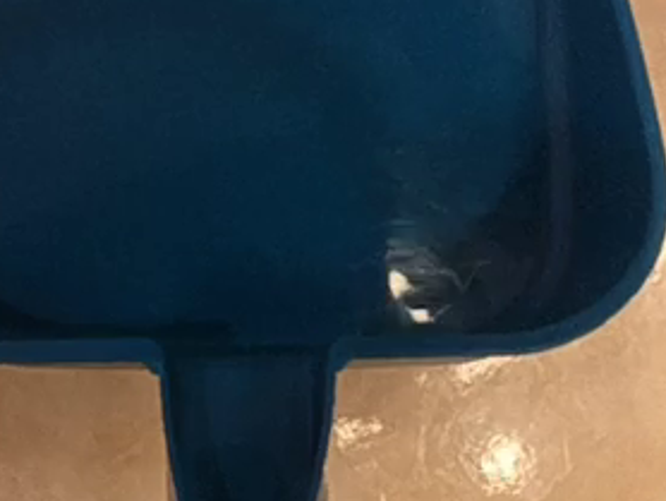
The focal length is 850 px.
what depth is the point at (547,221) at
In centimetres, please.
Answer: 13.1 cm
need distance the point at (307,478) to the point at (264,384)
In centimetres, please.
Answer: 1.1 cm
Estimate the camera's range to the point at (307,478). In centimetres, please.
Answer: 9.1 cm
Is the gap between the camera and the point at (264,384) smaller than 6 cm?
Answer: no
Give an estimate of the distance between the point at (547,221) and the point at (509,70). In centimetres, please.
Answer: 2.7 cm
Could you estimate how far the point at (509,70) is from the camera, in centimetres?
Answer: 13.9 cm
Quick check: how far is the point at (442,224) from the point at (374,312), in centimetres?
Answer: 1.8 cm
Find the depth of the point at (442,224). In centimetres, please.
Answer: 13.0 cm
